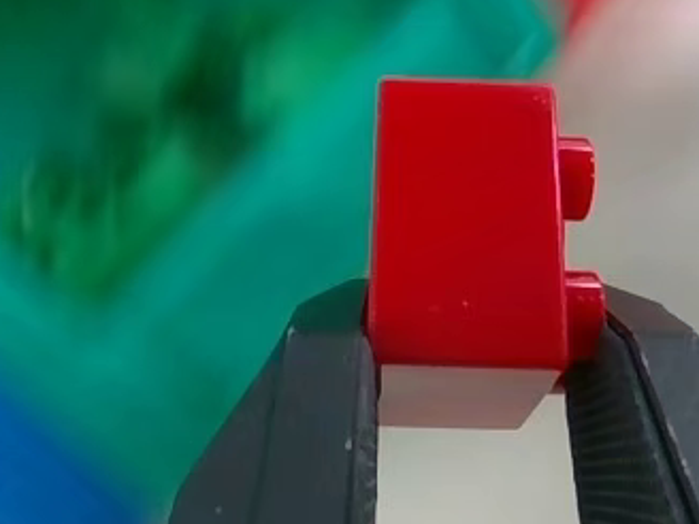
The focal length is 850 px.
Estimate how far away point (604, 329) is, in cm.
8.3
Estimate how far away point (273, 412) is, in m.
0.070
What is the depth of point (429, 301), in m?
0.082
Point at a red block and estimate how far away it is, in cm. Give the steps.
Pixel: (480, 184)
Edges: (374, 219), (561, 228)
Size in the image = sqrt((561 - 374)^2 + (228 - 219)^2) = 187 px
Real size: about 1.9 cm
Depth = focal length * real size / size in the image = 850 * 1.9 / 187 = 8.6 cm
